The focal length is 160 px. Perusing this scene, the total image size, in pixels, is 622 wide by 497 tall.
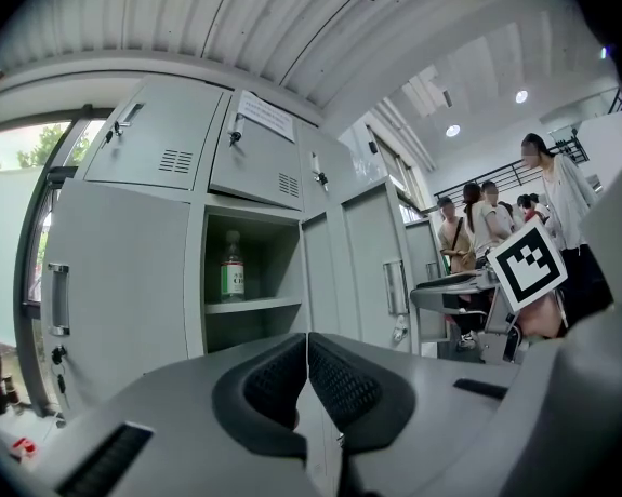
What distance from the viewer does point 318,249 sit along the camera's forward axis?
0.411 m

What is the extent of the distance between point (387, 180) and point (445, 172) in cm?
747.4

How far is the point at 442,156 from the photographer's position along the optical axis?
16.386 feet

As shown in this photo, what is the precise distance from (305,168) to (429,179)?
7324mm

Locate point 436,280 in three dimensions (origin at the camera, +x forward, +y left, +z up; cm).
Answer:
(22.9, -20.5, -5.1)

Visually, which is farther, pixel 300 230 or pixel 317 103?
pixel 317 103

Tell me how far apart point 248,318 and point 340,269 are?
0.521 m

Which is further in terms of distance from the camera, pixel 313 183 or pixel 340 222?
pixel 313 183

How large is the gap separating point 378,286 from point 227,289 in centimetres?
35.9

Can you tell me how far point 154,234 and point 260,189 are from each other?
24.9 centimetres

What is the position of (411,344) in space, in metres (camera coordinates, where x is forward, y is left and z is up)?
(0.221, -0.165, -0.155)

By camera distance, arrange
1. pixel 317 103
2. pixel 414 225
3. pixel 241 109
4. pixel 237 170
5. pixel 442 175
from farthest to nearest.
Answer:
pixel 442 175, pixel 317 103, pixel 414 225, pixel 241 109, pixel 237 170

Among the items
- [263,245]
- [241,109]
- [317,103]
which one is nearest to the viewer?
[241,109]

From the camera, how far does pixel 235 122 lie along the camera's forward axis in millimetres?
362

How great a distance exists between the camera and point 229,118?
1.155 ft

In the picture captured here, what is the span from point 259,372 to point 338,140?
90.5 centimetres

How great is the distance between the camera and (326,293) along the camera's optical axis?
37.9 centimetres

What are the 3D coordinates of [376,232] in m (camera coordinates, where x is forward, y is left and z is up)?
(0.297, -0.124, 0.030)

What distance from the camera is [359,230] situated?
1.078 ft

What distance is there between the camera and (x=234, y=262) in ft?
1.392

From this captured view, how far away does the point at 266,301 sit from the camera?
0.368m

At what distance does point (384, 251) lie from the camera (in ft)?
0.927
